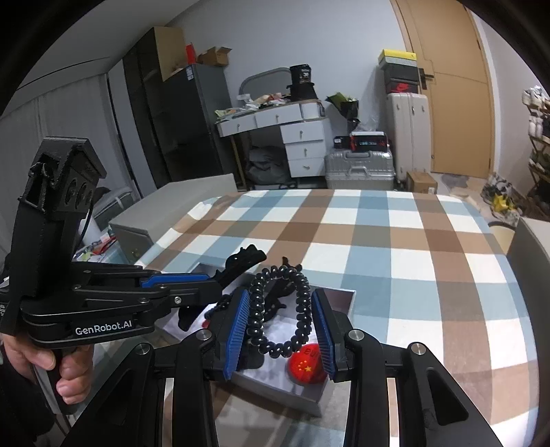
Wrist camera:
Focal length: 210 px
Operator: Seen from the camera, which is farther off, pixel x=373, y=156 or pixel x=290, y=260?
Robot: Pixel x=373, y=156.
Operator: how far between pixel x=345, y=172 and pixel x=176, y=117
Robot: About 177.8 centimetres.
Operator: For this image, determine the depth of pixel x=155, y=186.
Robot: About 253.8 centimetres.
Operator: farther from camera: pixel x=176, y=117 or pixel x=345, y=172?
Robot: Pixel x=176, y=117.
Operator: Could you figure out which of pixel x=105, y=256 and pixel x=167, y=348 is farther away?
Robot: Pixel x=105, y=256.
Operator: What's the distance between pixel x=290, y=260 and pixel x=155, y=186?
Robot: About 294.6 centimetres.
